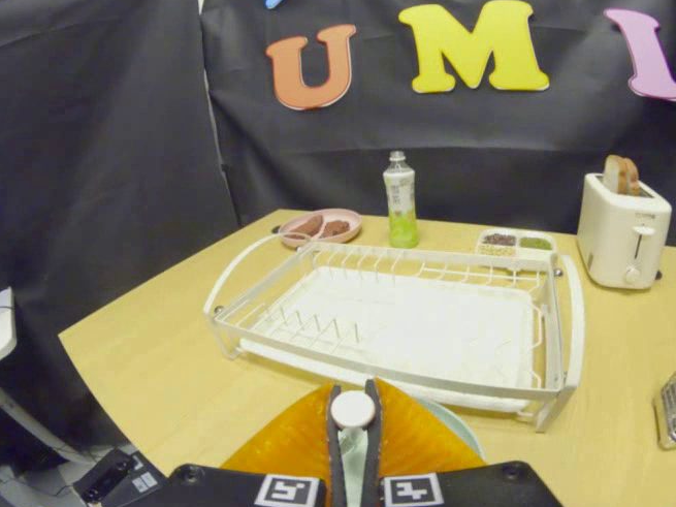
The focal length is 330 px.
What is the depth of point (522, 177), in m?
0.727
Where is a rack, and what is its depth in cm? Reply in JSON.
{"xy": [430, 320], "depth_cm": 43.1}
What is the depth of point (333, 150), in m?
0.913
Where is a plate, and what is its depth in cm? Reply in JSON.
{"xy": [333, 214], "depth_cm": 88.7}
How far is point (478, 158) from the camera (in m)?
0.758
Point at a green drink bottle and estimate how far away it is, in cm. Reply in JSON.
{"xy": [398, 178], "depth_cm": 60.4}
